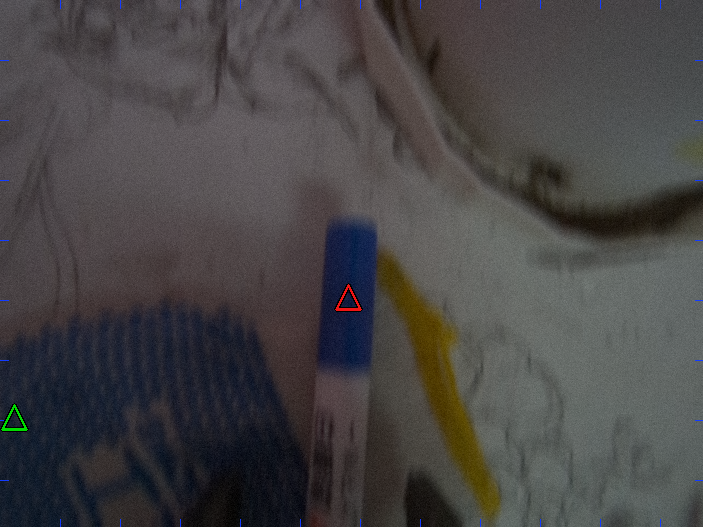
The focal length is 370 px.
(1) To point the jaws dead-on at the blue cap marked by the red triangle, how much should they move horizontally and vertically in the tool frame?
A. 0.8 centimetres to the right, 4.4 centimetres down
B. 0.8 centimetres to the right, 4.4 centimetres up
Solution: B. 0.8 centimetres to the right, 4.4 centimetres up
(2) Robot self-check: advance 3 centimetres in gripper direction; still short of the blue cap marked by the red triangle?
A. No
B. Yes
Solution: A. No
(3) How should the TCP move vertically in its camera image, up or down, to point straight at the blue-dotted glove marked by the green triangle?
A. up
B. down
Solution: A. up
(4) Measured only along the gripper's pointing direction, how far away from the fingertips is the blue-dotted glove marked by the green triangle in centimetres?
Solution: 0.7 centimetres
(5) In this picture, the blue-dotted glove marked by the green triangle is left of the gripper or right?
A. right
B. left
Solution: B. left
